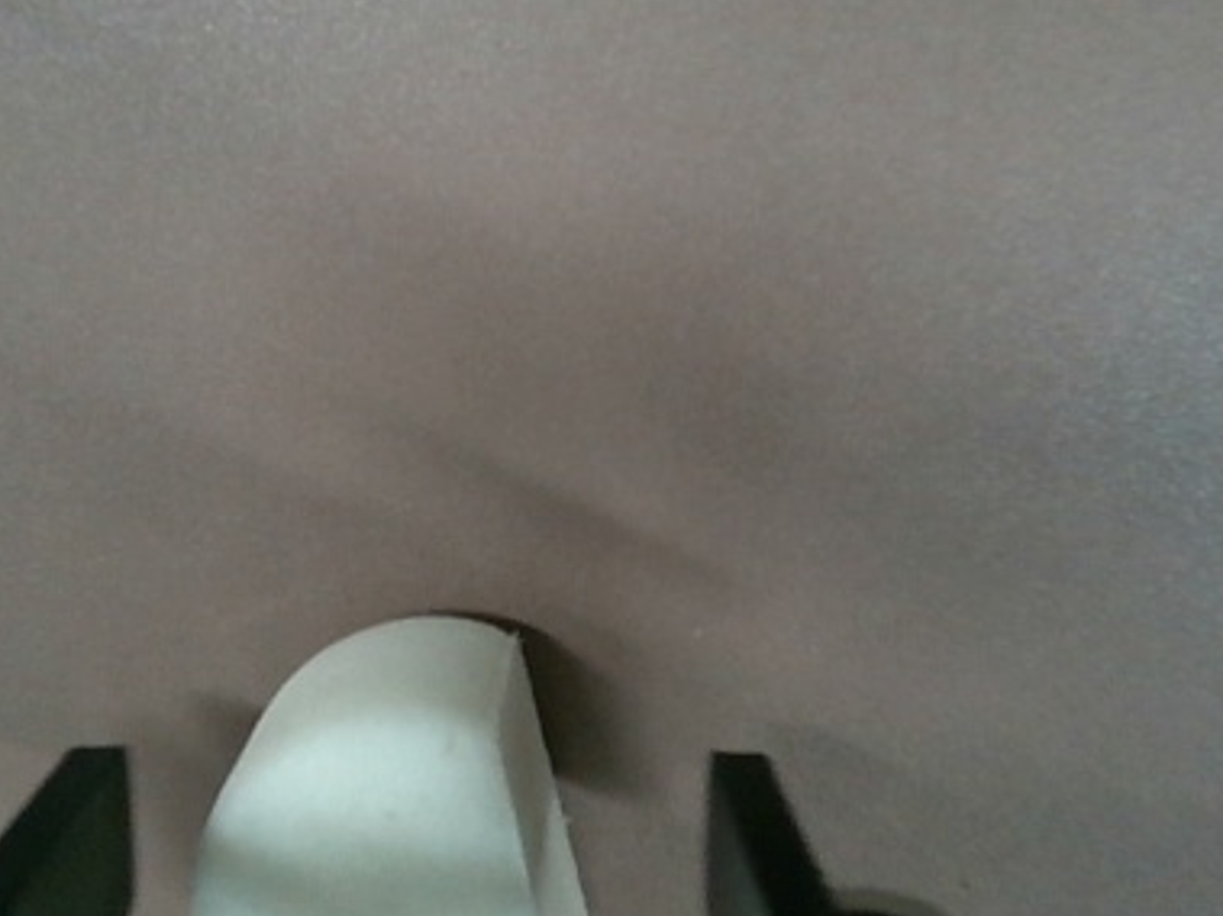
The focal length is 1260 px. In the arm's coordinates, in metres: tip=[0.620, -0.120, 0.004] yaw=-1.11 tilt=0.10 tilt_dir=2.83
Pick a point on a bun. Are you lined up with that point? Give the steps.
Bun: at (372, 911)
Going straight down, the gripper lands at: (415, 847)
Error right in the picture ≈ -0.001 m
Error up in the picture ≈ 0.007 m (as if seen from straight overhead; perspective puts the point's pixel below the landing spot)
Picture right, in the arm's axes = (cos(yaw), sin(yaw)) = (cos(-1.11), sin(-1.11)) = (0.445, -0.896)
Picture up, in the arm's axes = (-sin(yaw), cos(yaw)) = (0.896, 0.445)
Move = error right × picture right + error up × picture up = -0.001 × (0.445, -0.896) + 0.007 × (0.896, 0.445) = (0.006, 0.004) m
Goal = tip + move = (0.620, -0.120) + (0.006, 0.004) = (0.626, -0.116) m
Distance to move = √(0.006² + 0.004²) = 0.007 m
Lined up (within 0.02 m)? 0.007 < 0.02, so yes
